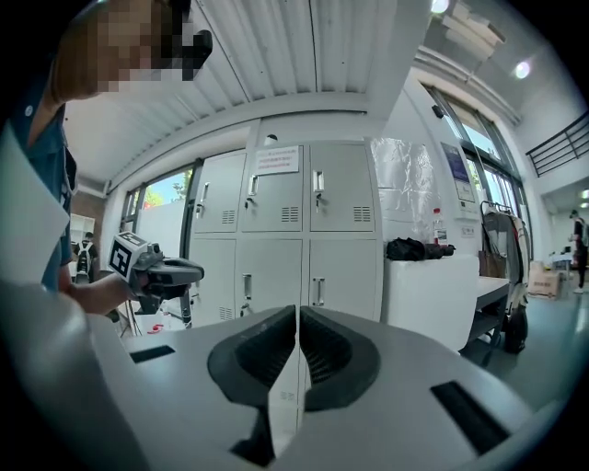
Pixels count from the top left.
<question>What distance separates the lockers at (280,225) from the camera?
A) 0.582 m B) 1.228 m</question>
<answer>A) 0.582 m</answer>
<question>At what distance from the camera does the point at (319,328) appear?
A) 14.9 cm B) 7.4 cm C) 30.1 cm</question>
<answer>B) 7.4 cm</answer>
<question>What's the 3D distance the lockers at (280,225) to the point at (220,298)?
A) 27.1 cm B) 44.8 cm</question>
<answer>B) 44.8 cm</answer>
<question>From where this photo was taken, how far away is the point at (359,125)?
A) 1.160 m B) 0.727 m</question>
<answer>A) 1.160 m</answer>
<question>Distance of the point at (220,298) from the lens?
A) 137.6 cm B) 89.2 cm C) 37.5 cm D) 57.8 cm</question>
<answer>D) 57.8 cm</answer>
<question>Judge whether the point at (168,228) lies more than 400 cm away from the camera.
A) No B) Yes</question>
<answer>A) No</answer>
